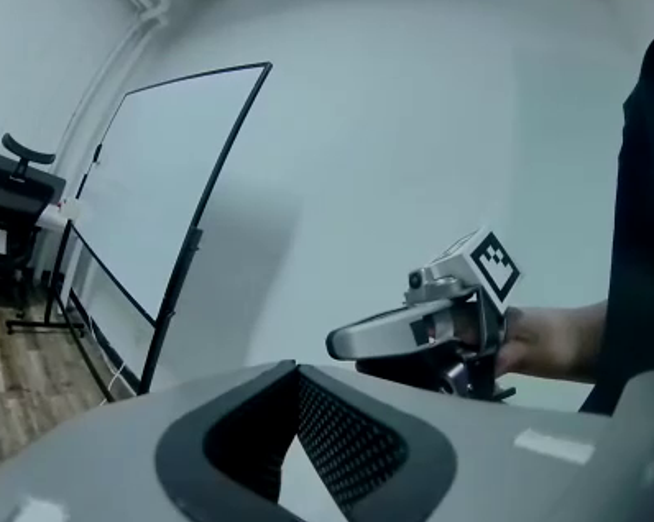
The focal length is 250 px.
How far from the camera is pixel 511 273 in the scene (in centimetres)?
22.3

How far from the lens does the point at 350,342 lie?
19.7 centimetres

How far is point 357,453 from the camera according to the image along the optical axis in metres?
0.071

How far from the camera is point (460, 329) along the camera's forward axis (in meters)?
0.220

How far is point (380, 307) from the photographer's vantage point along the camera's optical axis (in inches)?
29.44

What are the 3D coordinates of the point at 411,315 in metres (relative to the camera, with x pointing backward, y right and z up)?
(-0.208, 0.072, -0.047)

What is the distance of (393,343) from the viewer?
0.200 m

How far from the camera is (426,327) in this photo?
210 mm

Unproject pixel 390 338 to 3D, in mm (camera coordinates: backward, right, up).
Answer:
(-200, 52, -64)

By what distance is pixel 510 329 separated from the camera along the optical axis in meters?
0.238

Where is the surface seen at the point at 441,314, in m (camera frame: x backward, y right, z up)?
(-0.217, 0.103, -0.049)

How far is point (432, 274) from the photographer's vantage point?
26.3 cm
